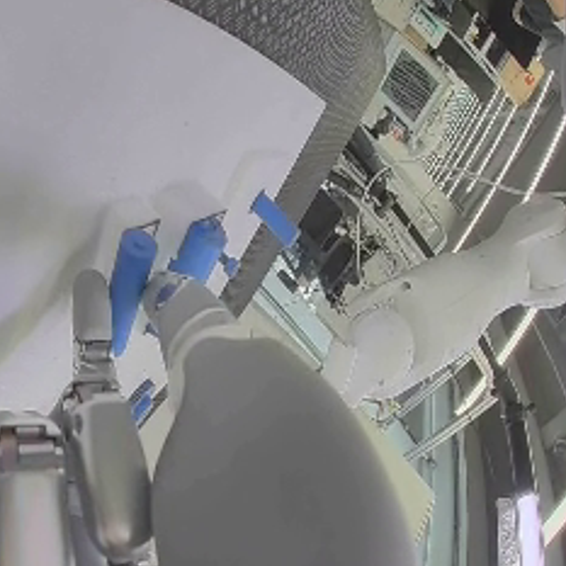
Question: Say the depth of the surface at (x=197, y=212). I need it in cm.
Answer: 15.7

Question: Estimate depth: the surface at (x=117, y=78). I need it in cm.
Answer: 8.7

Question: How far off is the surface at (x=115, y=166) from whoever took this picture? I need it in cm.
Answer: 10.6

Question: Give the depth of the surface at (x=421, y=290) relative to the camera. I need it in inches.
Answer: 16.5

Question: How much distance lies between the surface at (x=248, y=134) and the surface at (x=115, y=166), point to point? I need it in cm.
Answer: 10.9

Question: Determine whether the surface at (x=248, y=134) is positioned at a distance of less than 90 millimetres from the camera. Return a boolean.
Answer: False

